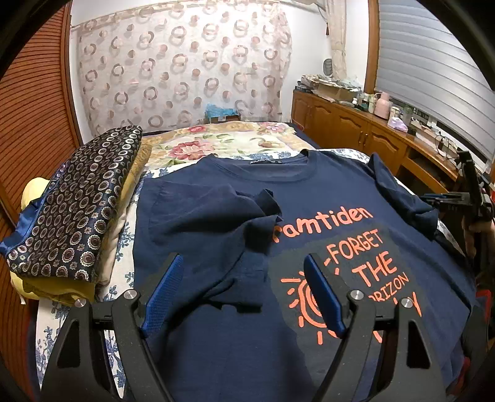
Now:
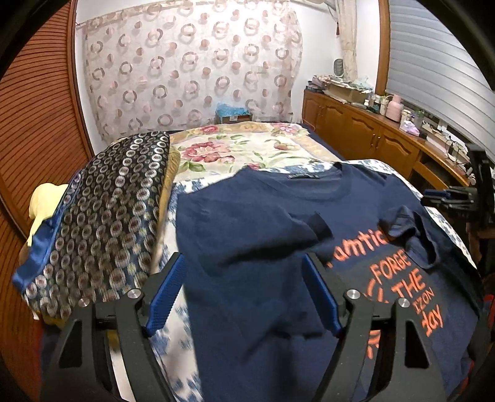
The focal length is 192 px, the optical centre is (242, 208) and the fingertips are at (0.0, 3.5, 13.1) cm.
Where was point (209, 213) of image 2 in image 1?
[168, 194]
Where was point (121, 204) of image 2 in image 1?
[90, 184]
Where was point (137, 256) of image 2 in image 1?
[94, 222]
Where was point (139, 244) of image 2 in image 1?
[97, 213]
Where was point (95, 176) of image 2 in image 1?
[76, 164]
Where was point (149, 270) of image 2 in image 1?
[104, 234]
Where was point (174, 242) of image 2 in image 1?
[135, 219]
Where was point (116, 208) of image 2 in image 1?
[87, 187]
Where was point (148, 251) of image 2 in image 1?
[104, 218]
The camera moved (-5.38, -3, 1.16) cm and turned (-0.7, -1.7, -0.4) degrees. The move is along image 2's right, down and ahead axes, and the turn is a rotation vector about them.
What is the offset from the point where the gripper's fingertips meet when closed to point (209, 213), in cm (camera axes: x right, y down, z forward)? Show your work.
Same point in image 1: (168, 194)
Lens distortion: too large to triangulate
Estimated depth: about 24.5 cm
Right of the camera = (x - centre x) * depth / focal length = (209 - 242) * 24.5 / 192 = -4.2 cm
Down from the camera = (y - centre y) * depth / focal length = (213 - 208) * 24.5 / 192 = 0.6 cm
Offset = (right, down, depth) - fingertips = (-4.2, 0.6, 24.5) - (0.0, 3.5, 13.1) = (-4.2, -2.9, 11.4) cm
Between the fingers? no
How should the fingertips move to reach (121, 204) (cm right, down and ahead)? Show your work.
Same point in image 1: (90, 184)
Lens distortion: too large to triangulate
Estimated depth: about 18.0 cm
Right of the camera: about -13.4 cm
Down from the camera: about -0.4 cm
Offset = (right, down, depth) - fingertips = (-13.4, -0.4, 18.0) - (0.0, 3.5, 13.1) = (-13.4, -3.9, 4.9) cm
Between the fingers? no
